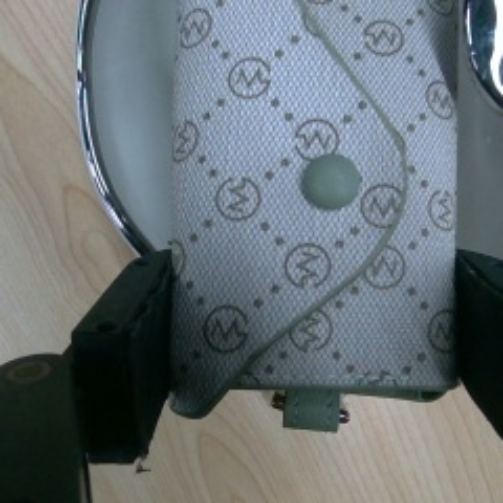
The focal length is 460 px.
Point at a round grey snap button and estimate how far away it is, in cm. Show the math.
Location: (330, 183)
Endpoints: (305, 194), (358, 168)
Apparent span = sqrt((358 - 305)^2 + (194 - 168)^2) = 59 px
Physical span: about 1.0 cm
Depth = focal length * physical span / apparent span = 460 * 1.0 / 59 = 7.8 cm
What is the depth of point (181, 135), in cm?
8.1
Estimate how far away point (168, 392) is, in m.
0.09
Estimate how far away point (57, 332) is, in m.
0.19
